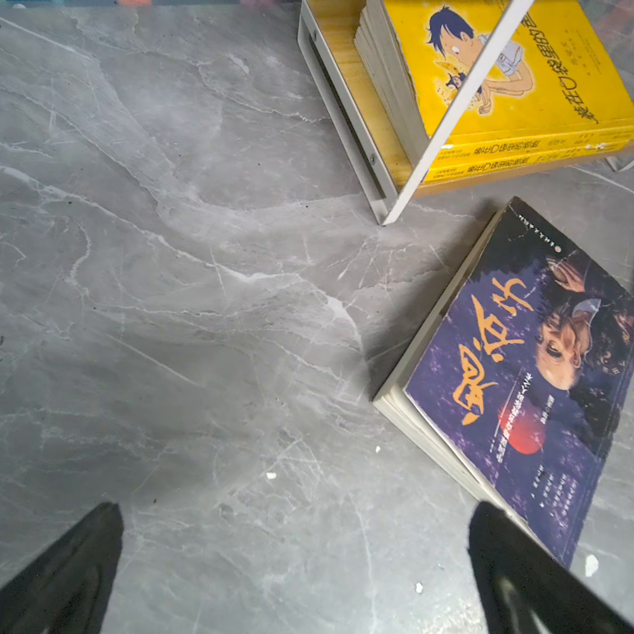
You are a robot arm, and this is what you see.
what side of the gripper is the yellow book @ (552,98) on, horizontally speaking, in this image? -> Right
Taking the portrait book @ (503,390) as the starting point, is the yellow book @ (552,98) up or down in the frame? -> Up
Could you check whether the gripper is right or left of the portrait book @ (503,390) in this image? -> Left
